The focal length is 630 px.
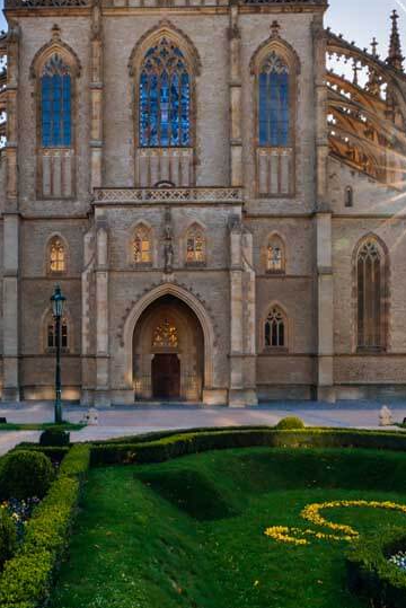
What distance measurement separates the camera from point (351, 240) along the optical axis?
38.0 meters

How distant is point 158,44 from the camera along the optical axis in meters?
36.5

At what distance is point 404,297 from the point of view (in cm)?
3814

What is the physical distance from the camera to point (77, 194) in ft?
120

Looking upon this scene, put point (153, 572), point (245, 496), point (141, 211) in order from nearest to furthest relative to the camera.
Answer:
point (153, 572) < point (245, 496) < point (141, 211)

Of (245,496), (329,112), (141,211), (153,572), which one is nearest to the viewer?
(153,572)

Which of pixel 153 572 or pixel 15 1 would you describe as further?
pixel 15 1

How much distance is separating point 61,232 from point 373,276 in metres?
18.7

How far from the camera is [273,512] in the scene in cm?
1428

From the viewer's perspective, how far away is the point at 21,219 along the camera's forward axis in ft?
118

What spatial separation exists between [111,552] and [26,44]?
33782 mm

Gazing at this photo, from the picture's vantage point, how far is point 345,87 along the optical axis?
39555 millimetres

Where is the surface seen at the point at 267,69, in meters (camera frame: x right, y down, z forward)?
(3.83, -14.00, 37.22)

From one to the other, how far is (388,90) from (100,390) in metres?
26.3

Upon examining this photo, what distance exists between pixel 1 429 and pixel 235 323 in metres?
14.8

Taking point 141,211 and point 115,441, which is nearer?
point 115,441

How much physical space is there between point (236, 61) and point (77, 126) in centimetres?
996

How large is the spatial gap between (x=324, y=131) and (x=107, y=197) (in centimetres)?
1319

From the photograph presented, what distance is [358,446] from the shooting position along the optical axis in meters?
18.6

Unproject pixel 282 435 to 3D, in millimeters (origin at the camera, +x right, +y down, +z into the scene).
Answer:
(2298, 3819, 18963)

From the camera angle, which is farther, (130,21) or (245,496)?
(130,21)

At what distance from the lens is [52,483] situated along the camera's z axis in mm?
12671

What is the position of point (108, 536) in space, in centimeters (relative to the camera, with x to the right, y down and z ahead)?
(-156, 379, 1055)
